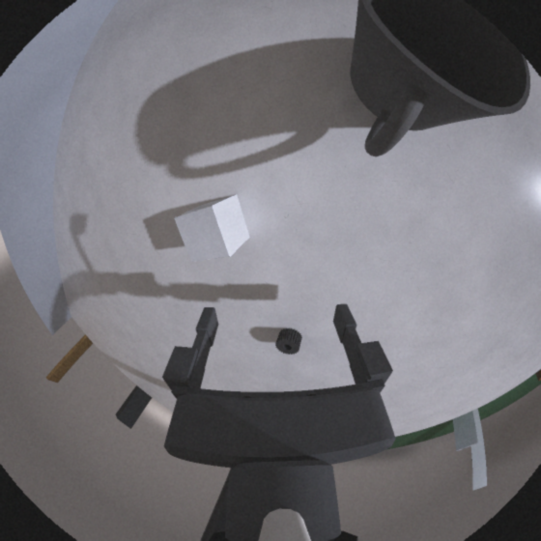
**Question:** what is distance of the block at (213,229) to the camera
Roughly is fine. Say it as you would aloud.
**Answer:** Six inches

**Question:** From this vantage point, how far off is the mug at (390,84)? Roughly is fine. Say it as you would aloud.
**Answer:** Two inches

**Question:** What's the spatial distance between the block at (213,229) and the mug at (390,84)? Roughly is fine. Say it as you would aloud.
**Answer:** Six inches

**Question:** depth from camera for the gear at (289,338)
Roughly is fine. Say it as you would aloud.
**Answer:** Nine inches

